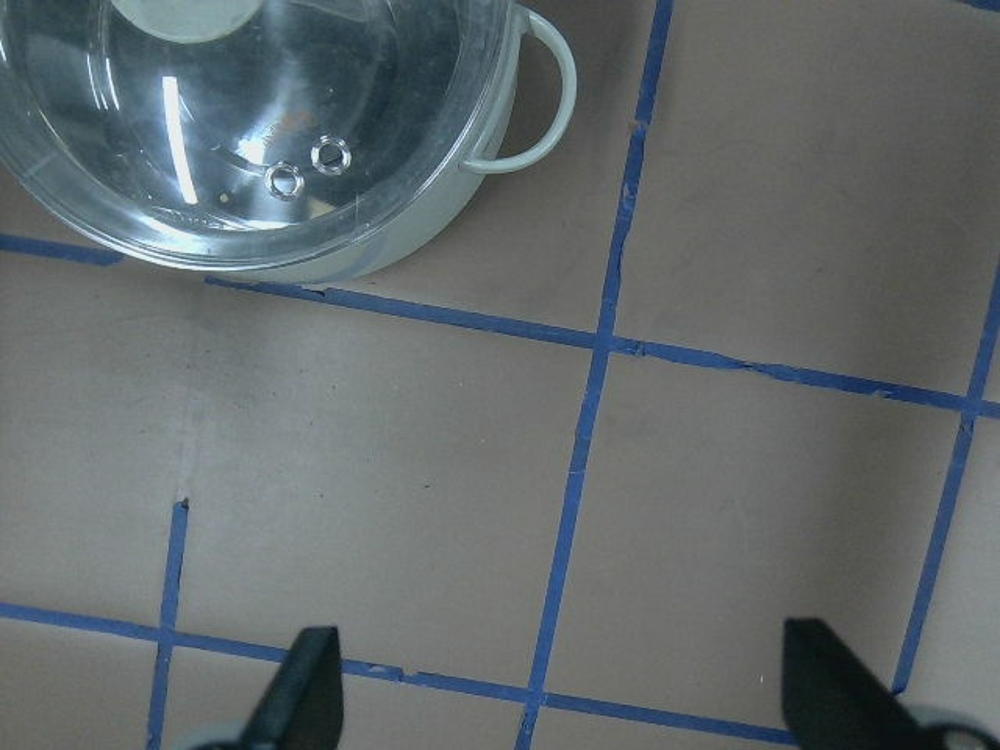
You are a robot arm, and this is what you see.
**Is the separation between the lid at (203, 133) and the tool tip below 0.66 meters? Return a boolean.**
True

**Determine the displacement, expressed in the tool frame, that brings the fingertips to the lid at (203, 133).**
Left: 0.163 meters / up: 0.155 meters / forward: 0.222 meters

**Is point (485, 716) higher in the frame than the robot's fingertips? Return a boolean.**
False

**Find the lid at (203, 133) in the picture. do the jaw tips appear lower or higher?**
Lower

